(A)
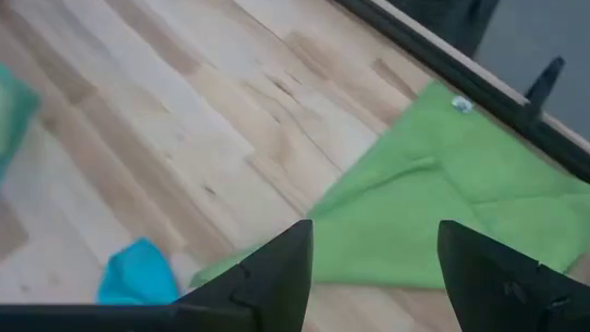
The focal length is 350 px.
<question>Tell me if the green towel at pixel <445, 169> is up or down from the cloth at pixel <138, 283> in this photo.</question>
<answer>Up</answer>
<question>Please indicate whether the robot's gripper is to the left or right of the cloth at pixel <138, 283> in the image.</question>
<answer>Right</answer>
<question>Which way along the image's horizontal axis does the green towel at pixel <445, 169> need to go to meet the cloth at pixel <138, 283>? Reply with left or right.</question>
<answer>Left</answer>
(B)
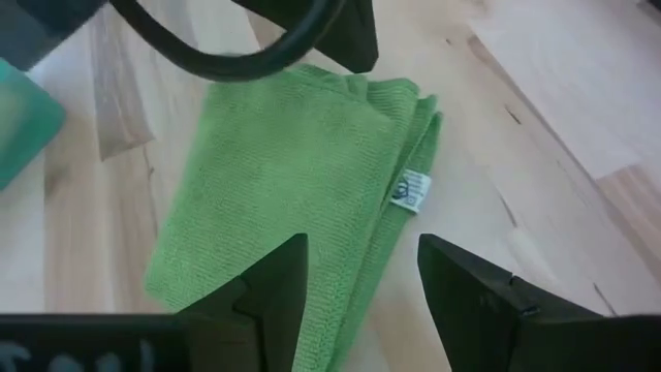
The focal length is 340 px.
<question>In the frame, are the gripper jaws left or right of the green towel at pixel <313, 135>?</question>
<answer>Right</answer>
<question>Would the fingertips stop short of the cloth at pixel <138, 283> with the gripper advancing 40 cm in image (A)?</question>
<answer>No</answer>
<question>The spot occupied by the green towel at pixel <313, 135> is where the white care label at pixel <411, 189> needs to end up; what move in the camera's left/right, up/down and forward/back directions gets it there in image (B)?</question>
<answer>Left by 5.2 cm, then up by 2.7 cm, then back by 1.1 cm</answer>
